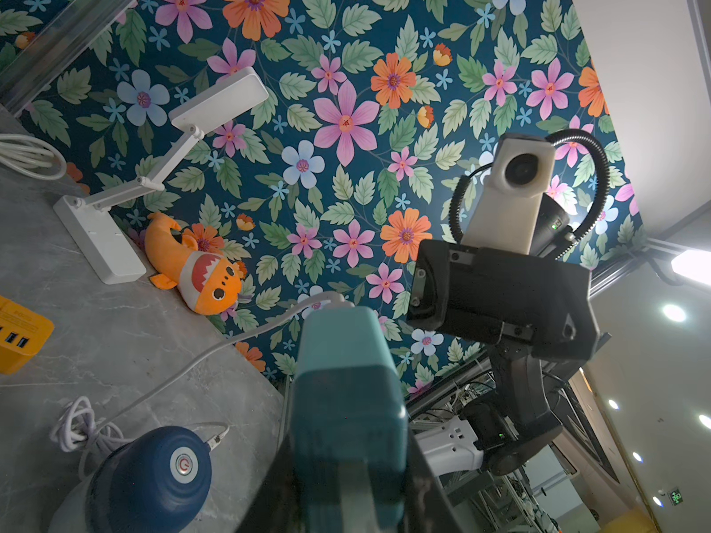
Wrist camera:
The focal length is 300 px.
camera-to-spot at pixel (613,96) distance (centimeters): 69
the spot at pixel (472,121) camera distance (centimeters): 65
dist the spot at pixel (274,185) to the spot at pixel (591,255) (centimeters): 84
